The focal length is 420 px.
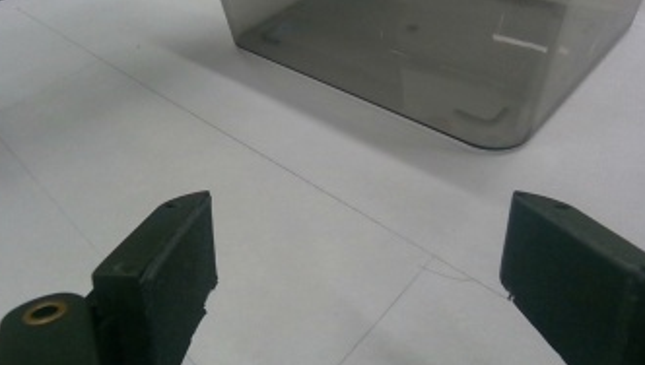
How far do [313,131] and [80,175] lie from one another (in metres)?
0.134

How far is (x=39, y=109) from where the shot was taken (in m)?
0.293

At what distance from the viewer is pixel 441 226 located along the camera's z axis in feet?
0.595

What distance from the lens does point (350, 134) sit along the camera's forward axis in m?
0.231

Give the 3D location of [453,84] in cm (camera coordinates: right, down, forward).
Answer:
(6.0, -4.5, 19.5)

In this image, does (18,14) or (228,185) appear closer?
(228,185)

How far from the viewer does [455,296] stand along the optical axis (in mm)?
158

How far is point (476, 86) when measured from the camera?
7.33 inches

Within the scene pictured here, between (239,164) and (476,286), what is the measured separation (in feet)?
0.434

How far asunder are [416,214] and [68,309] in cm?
14.7

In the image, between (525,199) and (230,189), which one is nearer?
(525,199)

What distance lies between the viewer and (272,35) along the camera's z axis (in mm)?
274

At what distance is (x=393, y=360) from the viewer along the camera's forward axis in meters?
0.145

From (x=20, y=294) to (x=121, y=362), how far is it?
15.7cm

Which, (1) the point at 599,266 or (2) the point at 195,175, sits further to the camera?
(2) the point at 195,175

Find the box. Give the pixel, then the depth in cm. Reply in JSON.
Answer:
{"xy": [434, 43], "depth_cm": 18.8}

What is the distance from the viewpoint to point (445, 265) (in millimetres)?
168

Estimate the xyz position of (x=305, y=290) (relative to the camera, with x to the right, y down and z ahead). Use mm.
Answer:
(-7, 43, 169)
